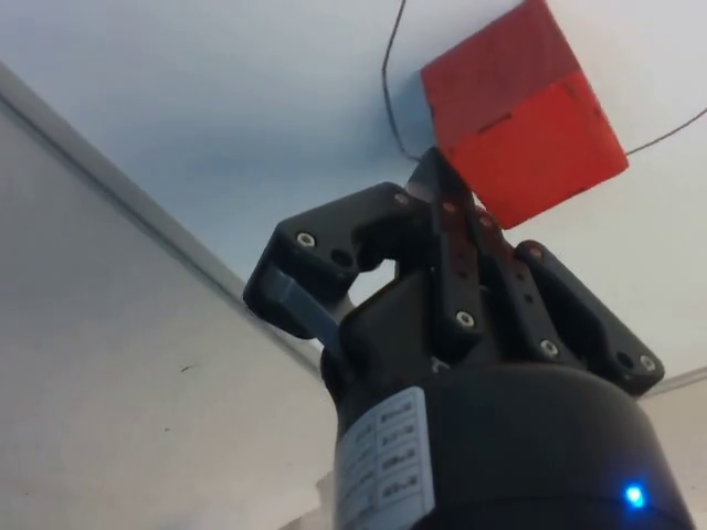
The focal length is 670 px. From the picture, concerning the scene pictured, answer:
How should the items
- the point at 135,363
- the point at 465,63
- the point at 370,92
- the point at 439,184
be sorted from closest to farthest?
the point at 439,184 → the point at 465,63 → the point at 370,92 → the point at 135,363

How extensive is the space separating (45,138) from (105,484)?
12.99 inches

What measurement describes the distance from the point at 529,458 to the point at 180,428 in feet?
1.335

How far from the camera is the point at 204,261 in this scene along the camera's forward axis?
342 millimetres

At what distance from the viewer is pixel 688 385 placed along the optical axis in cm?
47.4

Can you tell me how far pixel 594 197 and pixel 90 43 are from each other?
235mm

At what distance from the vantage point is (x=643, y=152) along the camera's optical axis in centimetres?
31.2

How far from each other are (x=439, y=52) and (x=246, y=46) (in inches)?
2.93

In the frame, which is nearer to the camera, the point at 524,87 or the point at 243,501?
the point at 524,87

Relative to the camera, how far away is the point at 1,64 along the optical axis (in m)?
0.257

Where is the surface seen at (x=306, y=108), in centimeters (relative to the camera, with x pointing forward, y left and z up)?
(28.0, 2.0, 7.0)

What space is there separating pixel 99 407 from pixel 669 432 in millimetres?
421

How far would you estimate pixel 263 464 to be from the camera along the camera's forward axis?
52.5 centimetres

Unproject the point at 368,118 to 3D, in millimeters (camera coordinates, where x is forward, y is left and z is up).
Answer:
(286, -5, 67)

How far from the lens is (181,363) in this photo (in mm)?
419

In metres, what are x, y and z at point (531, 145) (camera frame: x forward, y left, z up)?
(0.207, -0.054, 0.040)

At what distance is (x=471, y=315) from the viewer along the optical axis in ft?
0.493

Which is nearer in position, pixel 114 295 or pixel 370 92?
pixel 370 92

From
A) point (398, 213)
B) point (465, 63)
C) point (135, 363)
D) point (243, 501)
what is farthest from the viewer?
point (243, 501)

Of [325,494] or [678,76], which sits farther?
[325,494]

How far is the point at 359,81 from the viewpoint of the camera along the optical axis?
272 mm

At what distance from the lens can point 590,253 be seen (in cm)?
36.3

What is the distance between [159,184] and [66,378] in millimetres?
179
